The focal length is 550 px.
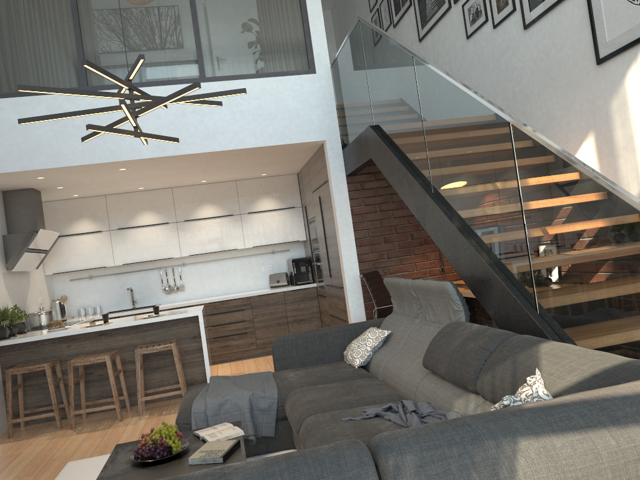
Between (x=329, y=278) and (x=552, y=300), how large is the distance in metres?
4.12

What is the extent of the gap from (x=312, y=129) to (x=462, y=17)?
181cm

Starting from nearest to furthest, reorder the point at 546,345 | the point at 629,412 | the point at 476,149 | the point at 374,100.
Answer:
the point at 629,412
the point at 546,345
the point at 476,149
the point at 374,100

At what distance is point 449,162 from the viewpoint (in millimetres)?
3395

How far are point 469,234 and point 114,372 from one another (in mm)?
3486

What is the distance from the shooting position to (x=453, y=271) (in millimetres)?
5930

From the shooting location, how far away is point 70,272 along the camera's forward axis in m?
7.45

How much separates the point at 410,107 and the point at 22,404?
4.46 m

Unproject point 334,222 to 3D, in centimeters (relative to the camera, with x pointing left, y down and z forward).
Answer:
(-15, -19, 588)

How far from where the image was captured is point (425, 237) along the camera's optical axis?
5.90m

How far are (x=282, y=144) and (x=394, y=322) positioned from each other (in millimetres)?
2395

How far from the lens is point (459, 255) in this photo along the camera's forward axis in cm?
332

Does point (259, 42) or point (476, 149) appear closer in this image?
point (476, 149)

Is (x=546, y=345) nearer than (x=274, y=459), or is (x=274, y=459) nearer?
(x=274, y=459)

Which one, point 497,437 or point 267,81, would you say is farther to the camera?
point 267,81

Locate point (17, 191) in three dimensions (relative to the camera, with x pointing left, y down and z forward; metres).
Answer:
(3.32, -0.53, 6.08)

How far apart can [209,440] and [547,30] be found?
3669mm

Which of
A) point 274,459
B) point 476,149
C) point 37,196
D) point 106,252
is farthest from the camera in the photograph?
point 106,252

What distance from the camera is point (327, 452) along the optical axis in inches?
53.7

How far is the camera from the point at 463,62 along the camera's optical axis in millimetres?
5457

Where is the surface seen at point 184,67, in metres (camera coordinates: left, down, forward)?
(1.36, -1.74, 5.57)

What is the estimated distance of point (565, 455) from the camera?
4.53 ft

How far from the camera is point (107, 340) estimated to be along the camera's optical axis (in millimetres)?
5475
